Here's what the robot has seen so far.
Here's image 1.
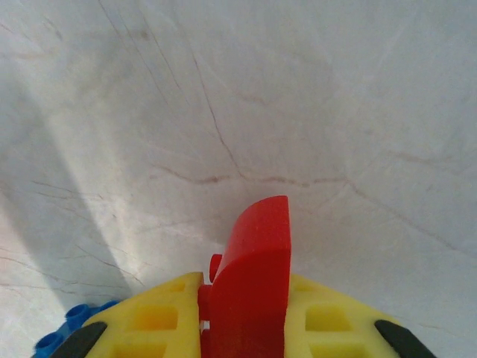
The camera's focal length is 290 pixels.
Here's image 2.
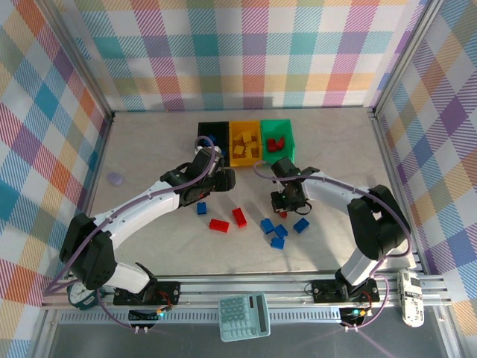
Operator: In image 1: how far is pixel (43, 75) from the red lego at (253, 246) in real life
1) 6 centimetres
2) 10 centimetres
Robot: 2)
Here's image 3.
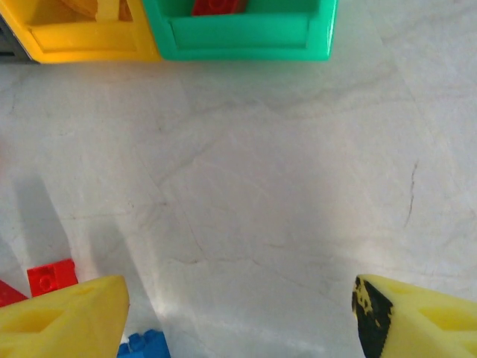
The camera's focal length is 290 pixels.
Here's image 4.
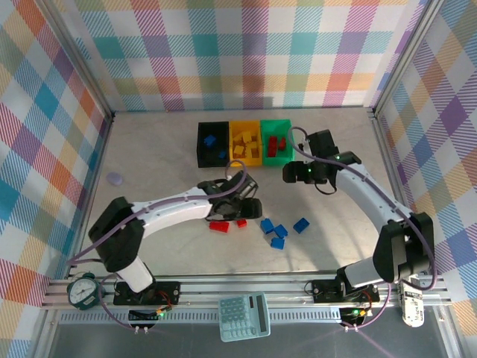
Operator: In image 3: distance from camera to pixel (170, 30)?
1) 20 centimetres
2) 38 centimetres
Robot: 1)
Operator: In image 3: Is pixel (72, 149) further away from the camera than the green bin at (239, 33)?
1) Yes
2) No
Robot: 1)
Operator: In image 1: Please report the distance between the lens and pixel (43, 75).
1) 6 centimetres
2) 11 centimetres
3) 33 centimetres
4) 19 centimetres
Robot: 2)
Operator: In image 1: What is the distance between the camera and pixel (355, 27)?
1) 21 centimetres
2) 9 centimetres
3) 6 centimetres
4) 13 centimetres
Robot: 2)
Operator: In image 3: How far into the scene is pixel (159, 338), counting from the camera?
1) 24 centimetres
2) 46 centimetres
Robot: 1)
